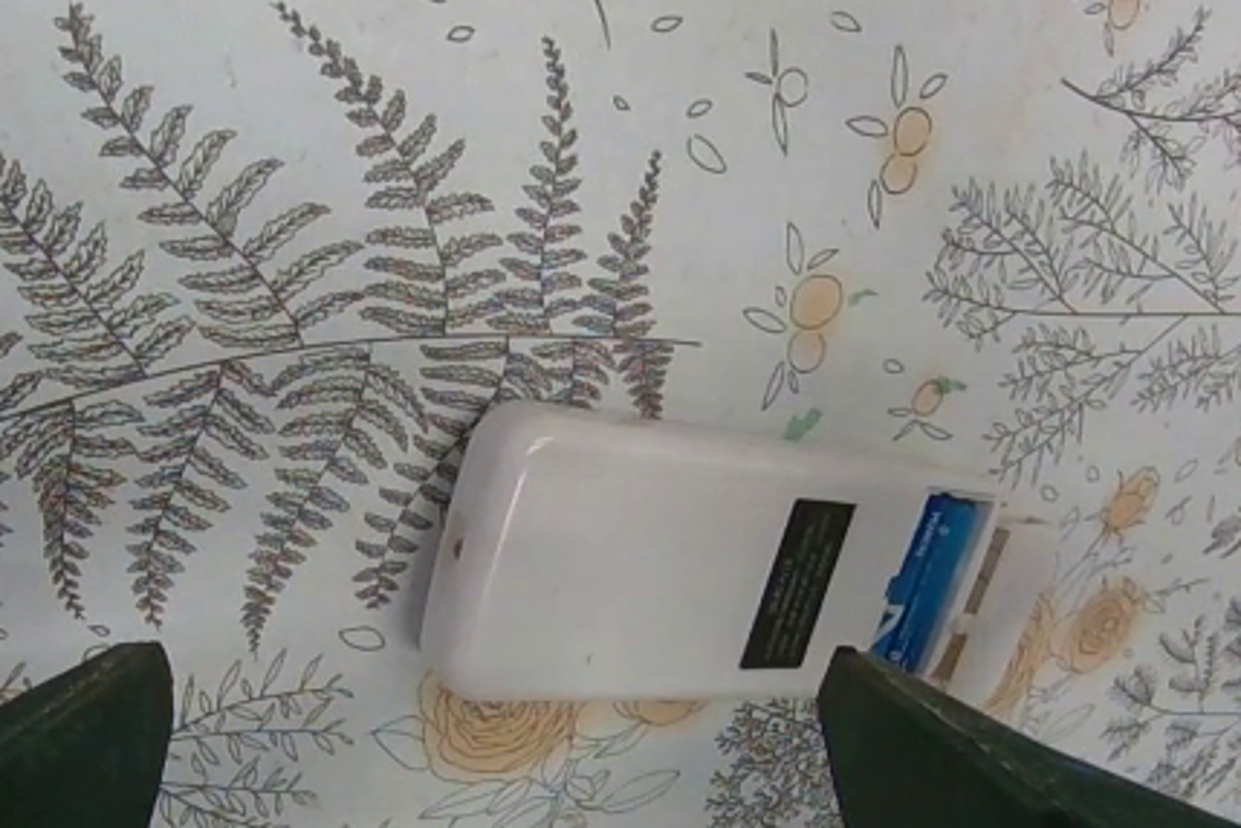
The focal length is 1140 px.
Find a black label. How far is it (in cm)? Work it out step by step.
Location: (814, 528)
Edge pixels: (770, 667), (825, 502)
Size in pixels = √((825 - 770)² + (667 - 502)²) = 174 px
Physical size ≈ 3.6 cm
Distance from the camera = focal length × physical size / size in pixels = 1140 × 3.6 / 174 = 23.6 cm
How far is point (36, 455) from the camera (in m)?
0.169
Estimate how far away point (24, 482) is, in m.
0.169
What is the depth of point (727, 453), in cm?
20.6
